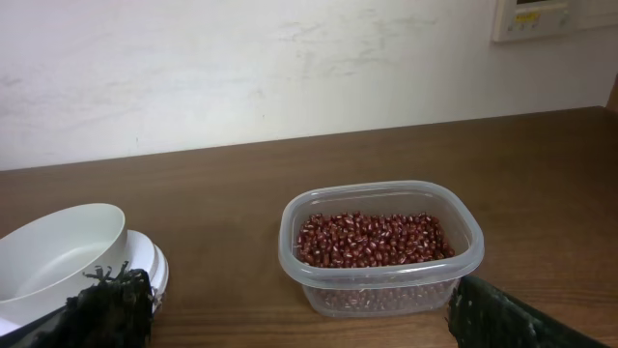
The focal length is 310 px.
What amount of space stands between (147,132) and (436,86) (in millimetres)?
567

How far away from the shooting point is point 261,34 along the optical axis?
53.6 centimetres

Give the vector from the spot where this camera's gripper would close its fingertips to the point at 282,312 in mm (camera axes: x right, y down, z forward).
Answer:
(-21, 92, 190)

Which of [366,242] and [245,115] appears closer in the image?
[366,242]

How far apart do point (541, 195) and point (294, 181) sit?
32.9 centimetres

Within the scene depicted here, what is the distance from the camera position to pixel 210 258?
0.36 metres

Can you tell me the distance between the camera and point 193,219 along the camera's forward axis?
42.7 cm

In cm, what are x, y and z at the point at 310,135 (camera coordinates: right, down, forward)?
(0.8, -7.5, 62.9)

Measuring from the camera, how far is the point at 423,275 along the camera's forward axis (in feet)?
0.72

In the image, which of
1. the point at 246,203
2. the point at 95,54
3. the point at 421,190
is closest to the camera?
the point at 421,190

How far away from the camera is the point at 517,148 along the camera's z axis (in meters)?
0.50

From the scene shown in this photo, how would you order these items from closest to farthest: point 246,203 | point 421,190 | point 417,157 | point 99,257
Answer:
point 99,257, point 421,190, point 246,203, point 417,157

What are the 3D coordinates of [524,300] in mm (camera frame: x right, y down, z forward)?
(189, 109, 268)

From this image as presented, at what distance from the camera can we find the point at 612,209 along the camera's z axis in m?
0.35

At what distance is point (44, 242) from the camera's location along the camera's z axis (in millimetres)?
308

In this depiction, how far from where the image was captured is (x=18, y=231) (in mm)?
294

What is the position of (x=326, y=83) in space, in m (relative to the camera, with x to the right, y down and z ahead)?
(0.038, -0.166, 0.578)

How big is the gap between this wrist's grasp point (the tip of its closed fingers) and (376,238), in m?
0.20

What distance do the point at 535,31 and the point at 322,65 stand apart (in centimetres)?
36.8

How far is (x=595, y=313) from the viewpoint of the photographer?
251mm

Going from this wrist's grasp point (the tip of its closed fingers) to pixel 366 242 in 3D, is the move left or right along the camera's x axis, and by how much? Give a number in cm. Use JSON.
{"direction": "right", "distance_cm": 5.3}

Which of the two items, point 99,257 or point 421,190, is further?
point 421,190

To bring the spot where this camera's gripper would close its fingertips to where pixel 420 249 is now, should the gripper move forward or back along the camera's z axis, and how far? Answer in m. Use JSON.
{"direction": "forward", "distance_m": 0.179}

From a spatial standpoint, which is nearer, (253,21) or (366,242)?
(366,242)

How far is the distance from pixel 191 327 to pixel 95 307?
0.25m

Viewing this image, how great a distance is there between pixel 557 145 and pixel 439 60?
23.5 cm

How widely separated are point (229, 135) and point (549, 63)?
0.61m
